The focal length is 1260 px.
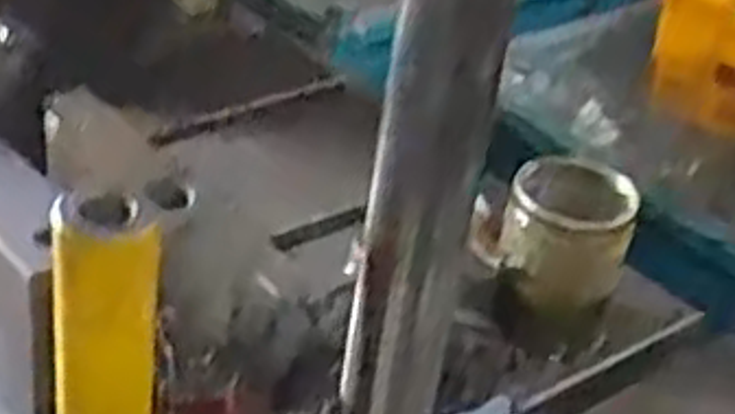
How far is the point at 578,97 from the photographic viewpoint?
8.716 feet

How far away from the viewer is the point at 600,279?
86.2cm

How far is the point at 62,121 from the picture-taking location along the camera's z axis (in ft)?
3.264

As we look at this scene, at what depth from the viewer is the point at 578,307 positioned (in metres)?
0.877

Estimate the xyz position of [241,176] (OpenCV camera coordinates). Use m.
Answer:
(-0.098, -0.024, 0.974)

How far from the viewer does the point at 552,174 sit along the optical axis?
0.866m

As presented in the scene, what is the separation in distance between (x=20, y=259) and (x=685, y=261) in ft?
4.929

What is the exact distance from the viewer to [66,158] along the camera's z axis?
1006 millimetres

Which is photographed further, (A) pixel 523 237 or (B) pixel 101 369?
(A) pixel 523 237

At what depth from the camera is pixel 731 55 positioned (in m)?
2.166

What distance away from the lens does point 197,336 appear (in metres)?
0.577

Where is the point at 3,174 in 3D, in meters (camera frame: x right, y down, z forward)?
(-0.164, -0.015, 0.555)

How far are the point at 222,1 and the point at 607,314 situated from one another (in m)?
0.509

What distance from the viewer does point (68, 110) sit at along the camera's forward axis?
0.993 m

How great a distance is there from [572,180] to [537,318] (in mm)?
98

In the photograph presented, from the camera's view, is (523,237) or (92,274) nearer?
(92,274)

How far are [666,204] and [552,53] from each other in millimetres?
489

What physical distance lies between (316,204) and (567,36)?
172.1cm

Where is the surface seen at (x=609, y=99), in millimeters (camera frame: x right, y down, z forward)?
(500, -222, 2668)

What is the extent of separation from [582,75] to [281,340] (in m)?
1.942

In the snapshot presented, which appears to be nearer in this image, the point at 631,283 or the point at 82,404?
the point at 82,404
